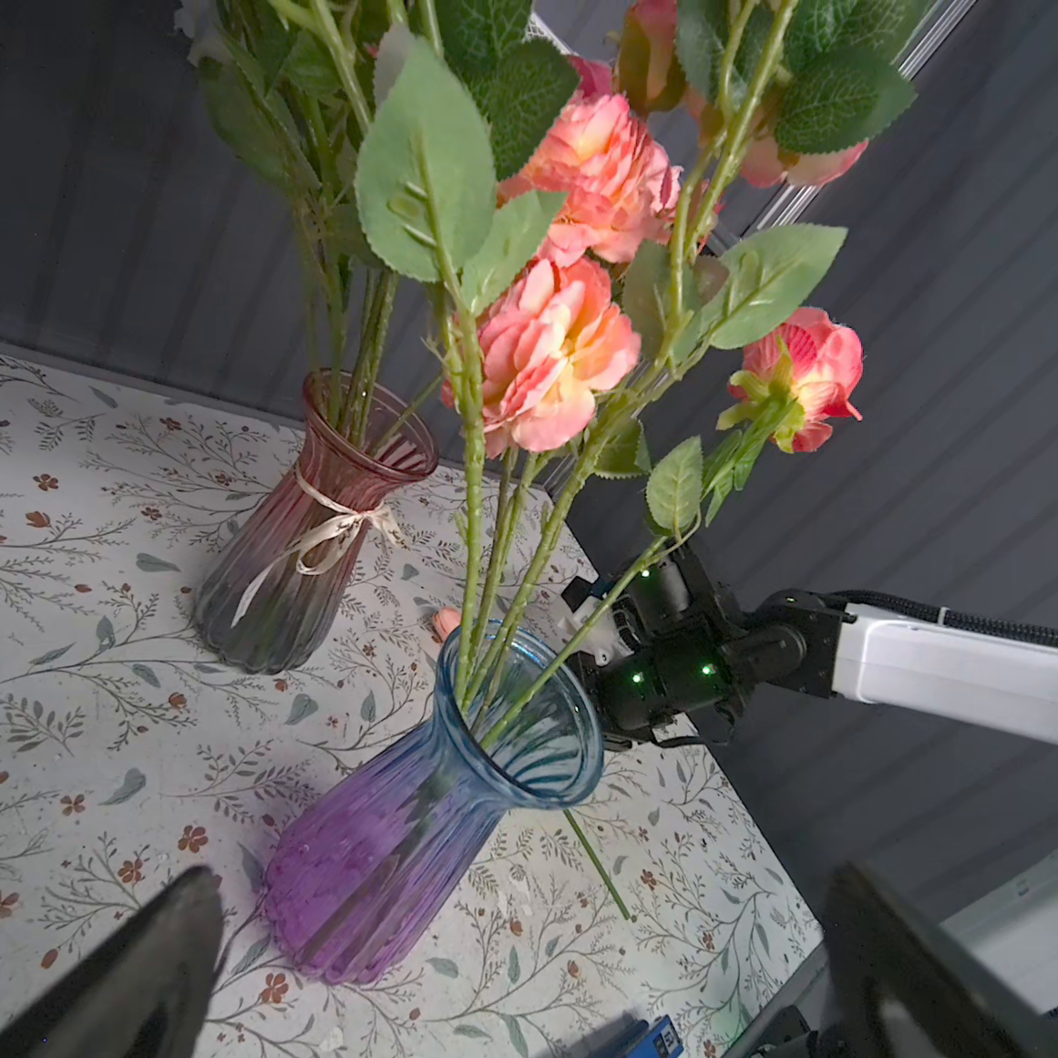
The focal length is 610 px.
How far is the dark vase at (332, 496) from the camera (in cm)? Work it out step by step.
True span ≈ 22.4 cm
Edge pixels: (243, 669), (387, 391)
Apparent span = √((387 − 243)² + (669 − 391)²) = 313 px
Distance = focal length × true span ÷ apparent span = 610 × 22.4 ÷ 313 = 43.7 cm
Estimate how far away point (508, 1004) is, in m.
0.435
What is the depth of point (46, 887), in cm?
32.4
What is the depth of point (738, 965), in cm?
59.9
